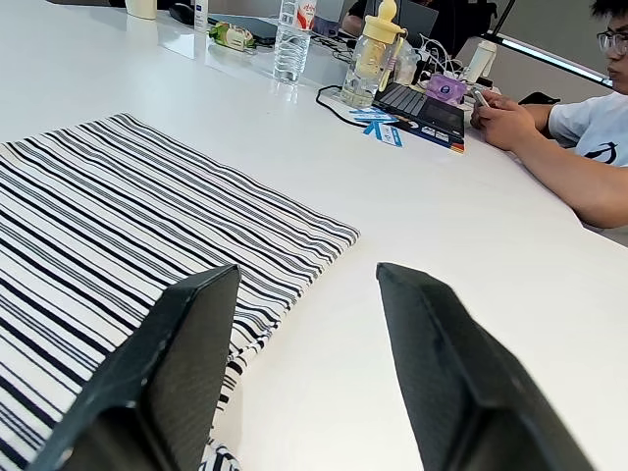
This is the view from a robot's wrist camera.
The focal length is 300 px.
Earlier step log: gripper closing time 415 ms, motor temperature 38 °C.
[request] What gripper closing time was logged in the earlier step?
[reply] The logged gripper closing time was 415 ms.
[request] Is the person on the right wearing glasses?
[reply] Yes, the person on the right is wearing glasses.
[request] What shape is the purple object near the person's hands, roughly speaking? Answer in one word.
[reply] Rectangular
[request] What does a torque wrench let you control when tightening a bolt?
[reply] How much twisting force is applied
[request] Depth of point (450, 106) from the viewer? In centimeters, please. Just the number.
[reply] 88.9
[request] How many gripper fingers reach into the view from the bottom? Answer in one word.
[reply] Two
